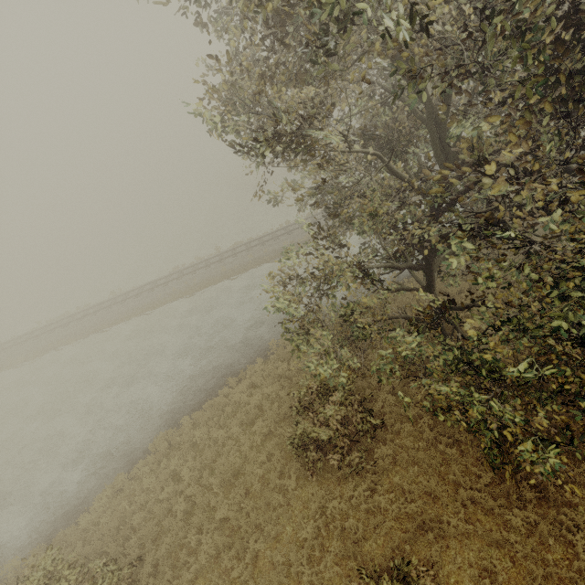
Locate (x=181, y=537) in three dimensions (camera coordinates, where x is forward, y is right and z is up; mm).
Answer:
(9711, -3687, -8118)

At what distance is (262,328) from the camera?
18.3m

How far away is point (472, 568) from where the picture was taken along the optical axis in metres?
7.18

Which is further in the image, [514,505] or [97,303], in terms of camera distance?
[97,303]

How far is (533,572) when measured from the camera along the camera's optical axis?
6676mm

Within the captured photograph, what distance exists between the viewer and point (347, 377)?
30.9 ft

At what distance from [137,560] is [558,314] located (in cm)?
1286

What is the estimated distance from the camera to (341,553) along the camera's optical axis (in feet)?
25.8

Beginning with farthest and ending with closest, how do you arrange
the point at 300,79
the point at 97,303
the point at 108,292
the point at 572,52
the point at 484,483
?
1. the point at 108,292
2. the point at 97,303
3. the point at 484,483
4. the point at 300,79
5. the point at 572,52

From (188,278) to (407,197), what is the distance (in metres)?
22.7

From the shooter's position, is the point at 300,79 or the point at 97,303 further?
the point at 97,303

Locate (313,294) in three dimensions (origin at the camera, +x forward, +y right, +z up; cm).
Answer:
(973, 68, -8)

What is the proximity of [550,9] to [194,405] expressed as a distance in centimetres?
1655

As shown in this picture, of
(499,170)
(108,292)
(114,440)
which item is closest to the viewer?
(499,170)

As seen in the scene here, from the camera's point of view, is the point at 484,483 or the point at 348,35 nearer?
the point at 348,35

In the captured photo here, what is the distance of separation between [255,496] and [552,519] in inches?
333

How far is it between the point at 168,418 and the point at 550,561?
47.6ft

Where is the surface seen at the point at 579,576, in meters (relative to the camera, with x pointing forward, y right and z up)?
(6.29, 6.16, -6.10)

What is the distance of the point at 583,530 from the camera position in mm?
7020

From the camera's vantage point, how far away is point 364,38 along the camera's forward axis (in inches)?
145

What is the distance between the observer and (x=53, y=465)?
14734 mm
